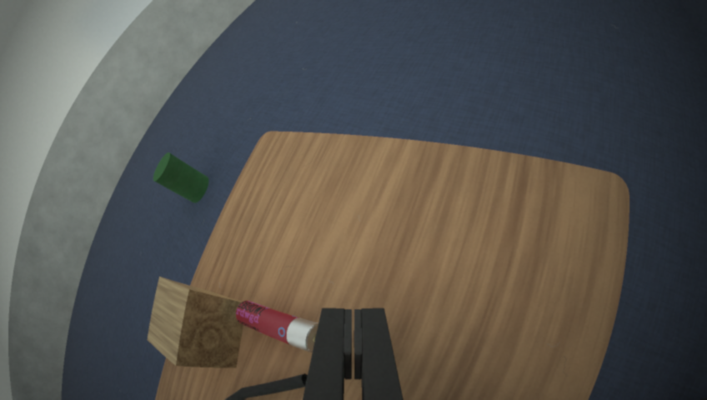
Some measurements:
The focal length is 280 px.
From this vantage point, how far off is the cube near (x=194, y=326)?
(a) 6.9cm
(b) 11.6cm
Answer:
b
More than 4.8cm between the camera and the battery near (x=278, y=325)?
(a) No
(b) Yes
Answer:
b
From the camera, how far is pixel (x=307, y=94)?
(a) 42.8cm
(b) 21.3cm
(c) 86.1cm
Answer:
b
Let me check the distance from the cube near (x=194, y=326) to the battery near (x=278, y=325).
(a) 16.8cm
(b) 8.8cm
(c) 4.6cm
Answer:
c
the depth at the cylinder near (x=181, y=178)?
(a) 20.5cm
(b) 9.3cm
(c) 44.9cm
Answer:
a
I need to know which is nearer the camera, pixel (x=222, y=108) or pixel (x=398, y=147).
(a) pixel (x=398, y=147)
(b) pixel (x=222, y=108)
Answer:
a
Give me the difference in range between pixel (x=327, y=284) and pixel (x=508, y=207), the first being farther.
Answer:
2.5cm
